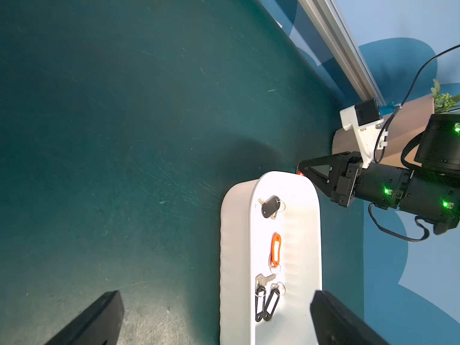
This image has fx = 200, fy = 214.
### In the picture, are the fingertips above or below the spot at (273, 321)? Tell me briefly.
In the picture, the fingertips are above the spot at (273, 321).

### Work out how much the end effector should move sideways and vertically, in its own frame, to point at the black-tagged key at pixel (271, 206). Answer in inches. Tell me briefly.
You'd move 3.3 inches to the right and 3.8 inches down.

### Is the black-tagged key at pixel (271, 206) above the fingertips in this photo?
Yes.

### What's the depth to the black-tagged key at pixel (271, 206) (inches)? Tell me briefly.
12.4 inches or so.

